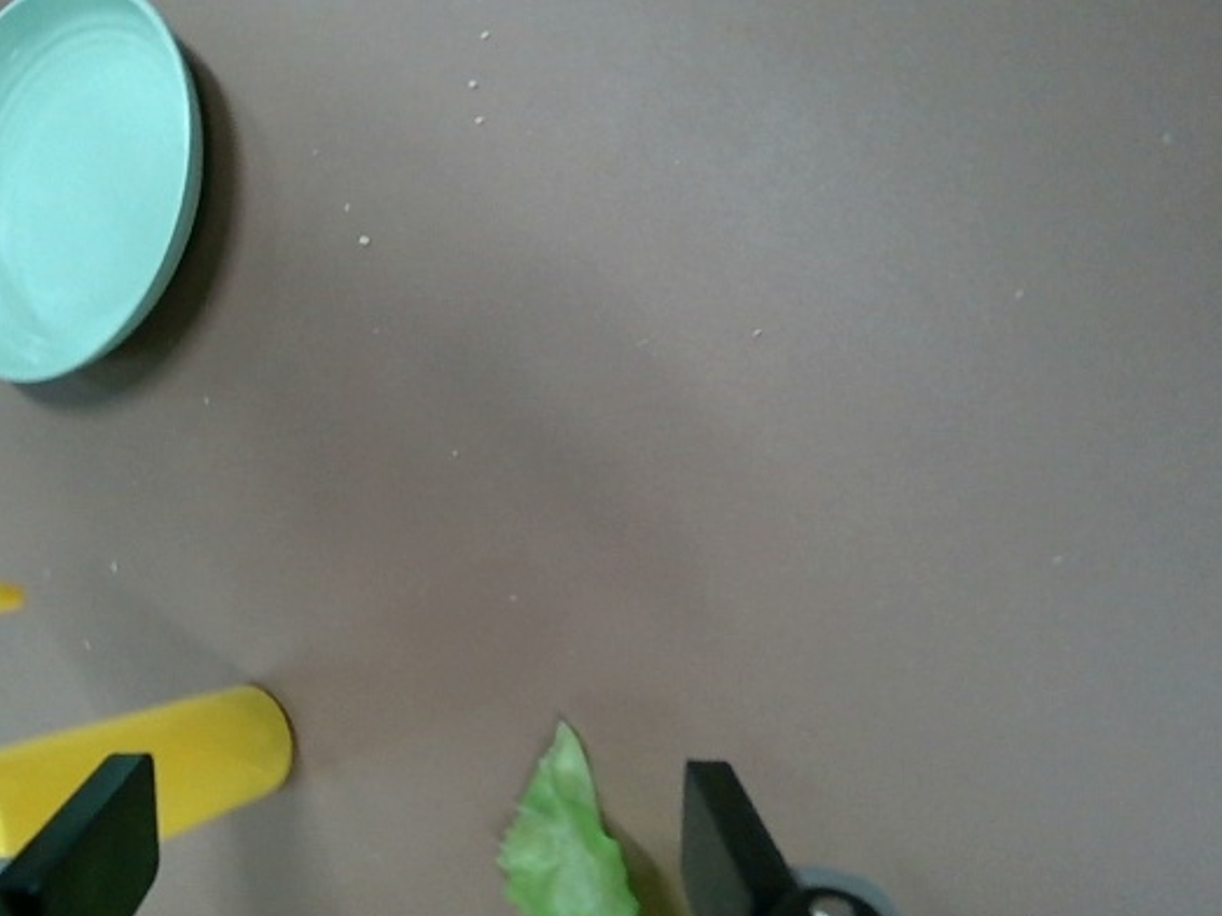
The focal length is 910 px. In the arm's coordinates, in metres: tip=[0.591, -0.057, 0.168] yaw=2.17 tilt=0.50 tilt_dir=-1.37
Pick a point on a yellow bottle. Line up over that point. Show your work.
Yellow bottle: pixel (225, 748)
Spot straight below the gripper: (669, 649)
Error right in the picture ~ -0.169 m
Error up in the picture ~ -0.043 m
Picture right, in the arm's axes = (cos(yaw), sin(yaw)) = (cos(2.17), sin(2.17)) = (-0.564, 0.826)
Picture up, in the arm's axes = (-sin(yaw), cos(yaw)) = (-0.826, -0.564)
Move = error right * picture right + error up * picture up = -0.169 * (-0.564, 0.826) + (-0.043) * (-0.826, -0.564) = (0.131, -0.115) m
Goal = tip + move = (0.591, -0.057) + (0.131, -0.115) = (0.722, -0.172) m
Distance to move = sqrt(0.131**2 + (-0.115)**2) = 0.174 m
Lined up before the move (within 0.02 m)? 0.174 >= 0.02, so no
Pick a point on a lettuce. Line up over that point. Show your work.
Lettuce: pixel (561, 865)
Spot straight below the gripper: (669, 649)
Error right in the picture ~ -0.039 m
Error up in the picture ~ -0.077 m
Picture right, in the arm's axes = (cos(yaw), sin(yaw)) = (cos(2.17), sin(2.17)) = (-0.564, 0.826)
Picture up, in the arm's axes = (-sin(yaw), cos(yaw)) = (-0.826, -0.564)
Move = error right * picture right + error up * picture up = -0.039 * (-0.564, 0.826) + (-0.077) * (-0.826, -0.564) = (0.086, 0.011) m
Goal = tip + move = (0.591, -0.057) + (0.086, 0.011) = (0.677, -0.046) m
Distance to move = sqrt(0.086**2 + 0.011**2) = 0.087 m
Lined up before the move (within 0.02 m)? 0.087 >= 0.02, so no
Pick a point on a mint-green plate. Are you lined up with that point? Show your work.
Mint-green plate: pixel (57, 190)
Spot straight below the gripper: (669, 649)
Error right in the picture ~ -0.315 m
Error up in the picture ~ 0.218 m
Picture right, in the arm's axes = (cos(yaw), sin(yaw)) = (cos(2.17), sin(2.17)) = (-0.564, 0.826)
Picture up, in the arm's axes = (-sin(yaw), cos(yaw)) = (-0.826, -0.564)
Move = error right * picture right + error up * picture up = -0.315 * (-0.564, 0.826) + 0.218 * (-0.826, -0.564) = (-0.002, -0.383) m
Goal = tip + move = (0.591, -0.057) + (-0.002, -0.383) = (0.589, -0.440) m
Distance to move = sqrt((-0.002)**2 + (-0.383)**2) = 0.383 m
Lined up (within 0.02 m)? 0.383 >= 0.02, so no
